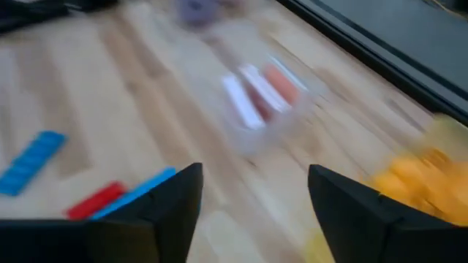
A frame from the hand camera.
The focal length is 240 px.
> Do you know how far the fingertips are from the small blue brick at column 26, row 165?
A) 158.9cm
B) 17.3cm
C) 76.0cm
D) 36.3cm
D)
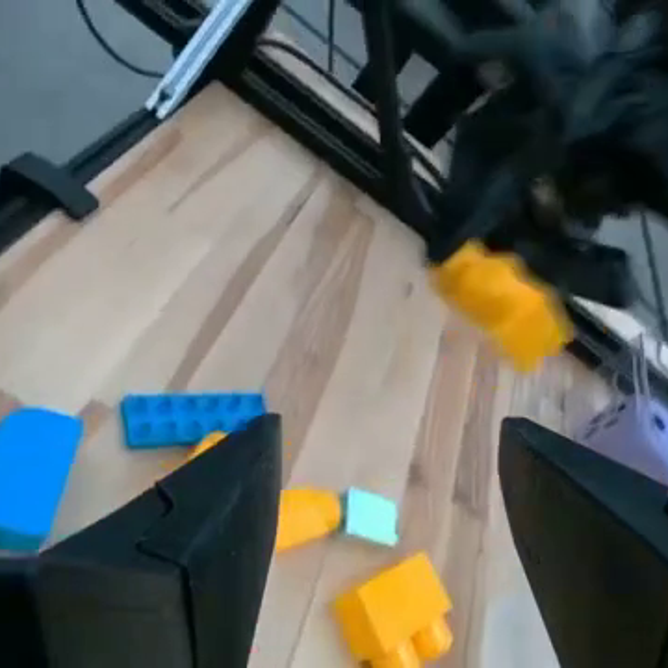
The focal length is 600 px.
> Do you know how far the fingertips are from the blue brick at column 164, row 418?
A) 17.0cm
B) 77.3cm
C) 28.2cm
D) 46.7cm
C)
